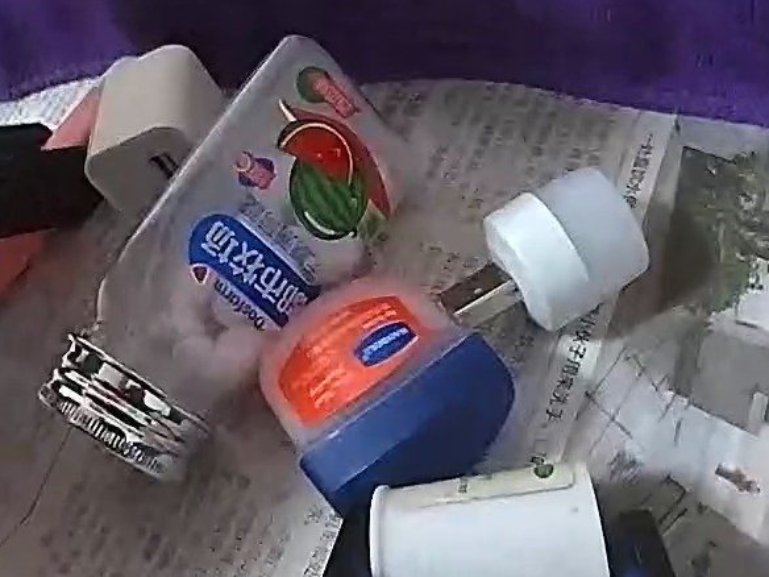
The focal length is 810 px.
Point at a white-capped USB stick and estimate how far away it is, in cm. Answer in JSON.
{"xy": [551, 248], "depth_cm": 12.9}
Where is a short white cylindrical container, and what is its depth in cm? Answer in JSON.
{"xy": [494, 573], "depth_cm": 10.2}
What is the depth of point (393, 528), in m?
0.105
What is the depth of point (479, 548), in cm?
10.3
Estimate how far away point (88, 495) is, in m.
0.145
